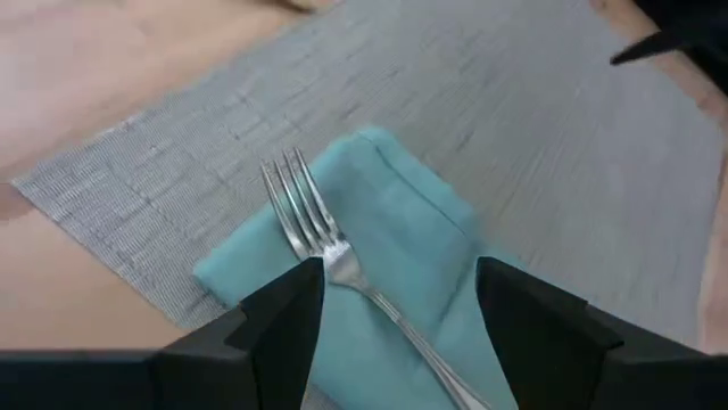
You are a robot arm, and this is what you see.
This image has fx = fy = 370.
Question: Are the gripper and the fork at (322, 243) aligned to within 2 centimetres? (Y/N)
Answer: N

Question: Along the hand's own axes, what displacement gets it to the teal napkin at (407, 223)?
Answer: right: 0.013 metres, then down: 0.025 metres, then forward: 0.100 metres

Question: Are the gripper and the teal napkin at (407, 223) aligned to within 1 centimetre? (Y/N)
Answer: N

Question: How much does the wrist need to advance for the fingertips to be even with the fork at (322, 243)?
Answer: around 0.074 metres

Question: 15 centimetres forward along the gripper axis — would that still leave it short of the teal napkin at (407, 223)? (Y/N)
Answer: N

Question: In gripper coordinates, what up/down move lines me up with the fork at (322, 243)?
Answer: down: 0.025 metres

